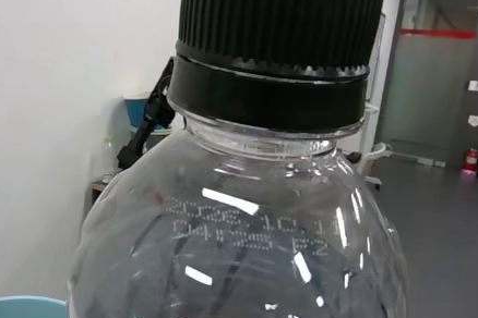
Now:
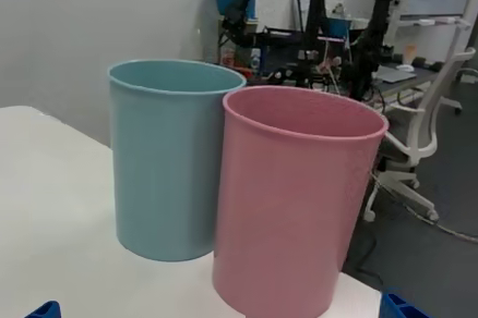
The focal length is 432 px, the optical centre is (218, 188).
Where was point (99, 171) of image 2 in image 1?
out of view
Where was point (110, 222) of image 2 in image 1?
out of view
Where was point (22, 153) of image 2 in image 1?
out of view
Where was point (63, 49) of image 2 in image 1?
out of view
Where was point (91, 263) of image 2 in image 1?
out of view
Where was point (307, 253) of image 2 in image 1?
out of view
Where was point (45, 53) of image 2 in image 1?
out of view
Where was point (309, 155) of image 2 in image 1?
out of view
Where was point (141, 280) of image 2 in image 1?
out of view
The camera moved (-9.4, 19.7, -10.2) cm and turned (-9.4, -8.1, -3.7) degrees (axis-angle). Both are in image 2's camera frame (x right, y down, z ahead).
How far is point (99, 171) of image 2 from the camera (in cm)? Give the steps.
Same point in image 1: out of view, so can't triangulate
Estimated depth ≈ 75.5 cm
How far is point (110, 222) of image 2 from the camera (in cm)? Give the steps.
Same point in image 1: out of view, so can't triangulate
Estimated depth ≈ 61.5 cm
